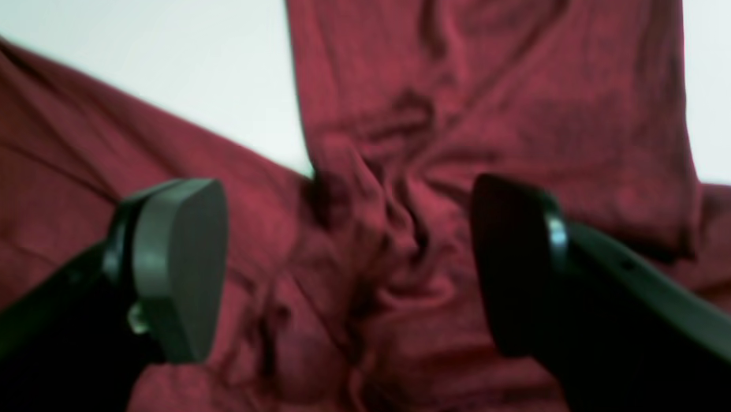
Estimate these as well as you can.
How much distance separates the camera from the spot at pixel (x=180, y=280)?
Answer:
Maybe 7.6 cm.
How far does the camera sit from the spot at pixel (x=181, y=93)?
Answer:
Depth: 21.0 cm.
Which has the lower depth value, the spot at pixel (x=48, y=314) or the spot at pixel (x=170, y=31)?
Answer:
The spot at pixel (x=48, y=314), I think.
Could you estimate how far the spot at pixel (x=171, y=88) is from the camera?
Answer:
I'd say 21.1 cm.
